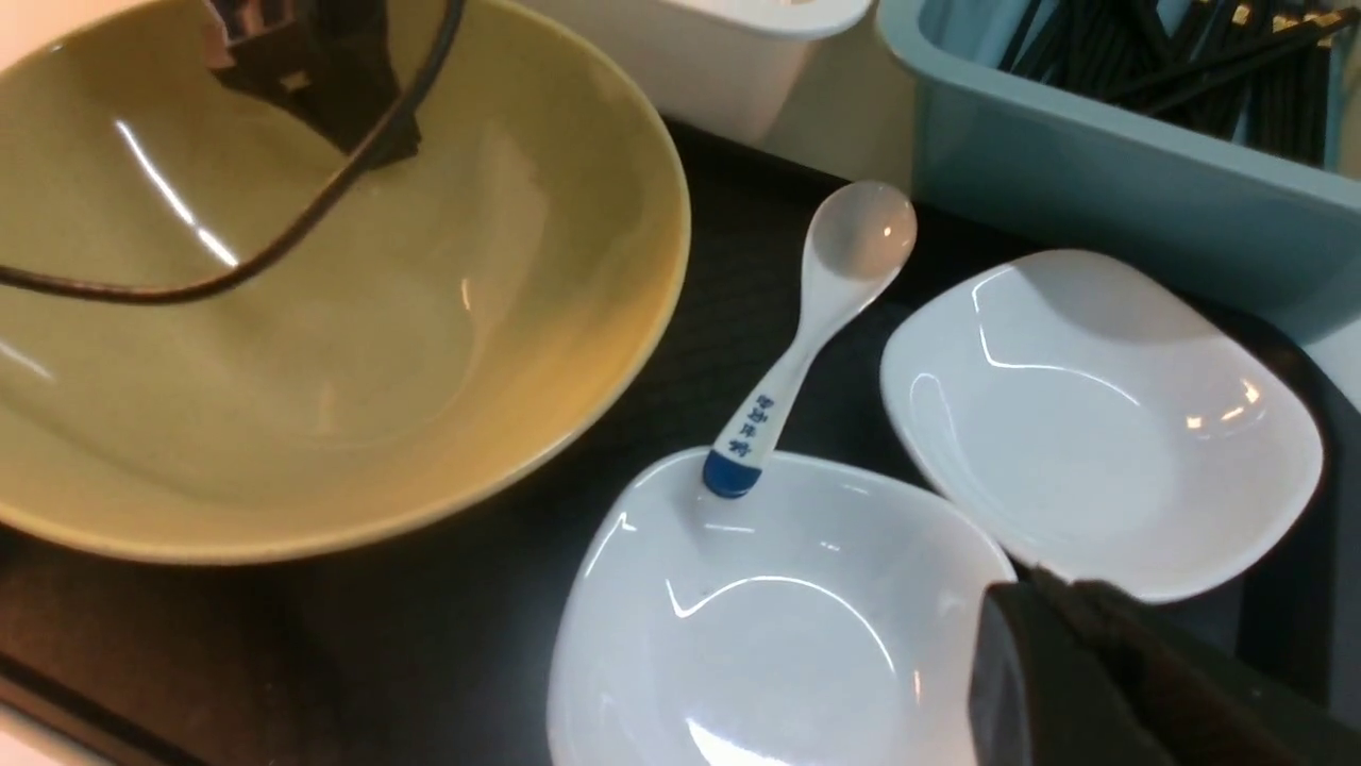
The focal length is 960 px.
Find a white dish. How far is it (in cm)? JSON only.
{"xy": [1098, 423], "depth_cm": 34.6}
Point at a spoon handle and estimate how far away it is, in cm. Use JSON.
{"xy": [749, 437], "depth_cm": 29.8}
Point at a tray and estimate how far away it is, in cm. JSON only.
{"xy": [356, 658], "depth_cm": 28.8}
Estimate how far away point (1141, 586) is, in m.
0.283
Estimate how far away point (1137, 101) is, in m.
0.449
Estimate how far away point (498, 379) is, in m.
0.328
